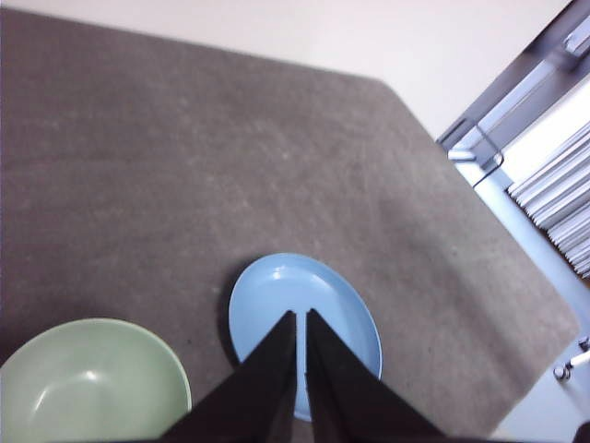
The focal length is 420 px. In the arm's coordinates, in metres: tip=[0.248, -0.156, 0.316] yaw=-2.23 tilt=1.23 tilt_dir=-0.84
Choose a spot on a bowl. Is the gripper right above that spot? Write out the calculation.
Bowl: pixel (93, 380)
Spot straight below the gripper: below the image
Offset right in the image ≈ -0.049 m
Offset up in the image ≈ 0.099 m
Image right, in the arm's axes = (cos(yaw), sin(yaw)) = (cos(-2.23), sin(-2.23)) = (-0.612, -0.790)
Image up, in the arm's axes = (-sin(yaw), cos(yaw)) = (0.790, -0.612)
Move = offset right × image right + offset up × image up = -0.049 × (-0.612, -0.790) + 0.099 × (0.790, -0.612) = (0.108, -0.022) m
Target = tip + move = (0.248, -0.156) + (0.108, -0.022) = (0.356, -0.178) m
Length of the move = √(0.108² + (-0.022)²) = 0.110 m
Lined up (within 0.02 m)? 0.110 ≥ 0.02, so no
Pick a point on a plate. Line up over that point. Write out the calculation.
Plate: pixel (277, 293)
Spot straight below the gripper: below the image
Offset right in the image ≈ 0.113 m
Offset up in the image ≈ 0.244 m
Image right, in the arm's axes = (cos(yaw), sin(yaw)) = (cos(-2.23), sin(-2.23)) = (-0.612, -0.790)
Image up, in the arm's axes = (-sin(yaw), cos(yaw)) = (0.790, -0.612)
Move = offset right × image right + offset up × image up = 0.113 × (-0.612, -0.790) + 0.244 × (0.790, -0.612) = (0.124, -0.239) m
Target = tip + move = (0.248, -0.156) + (0.124, -0.239) = (0.372, -0.395) m
Length of the move = √(0.124² + (-0.239)²) = 0.269 m
Already lined up (within 0.02 m)? 0.269 ≥ 0.02, so no
